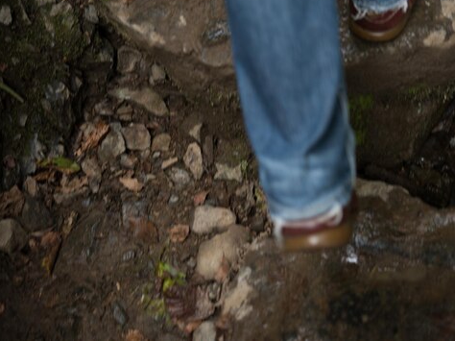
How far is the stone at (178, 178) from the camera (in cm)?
258.8
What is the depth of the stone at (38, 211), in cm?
242.2
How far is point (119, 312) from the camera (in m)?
2.311
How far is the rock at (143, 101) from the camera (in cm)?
268.0
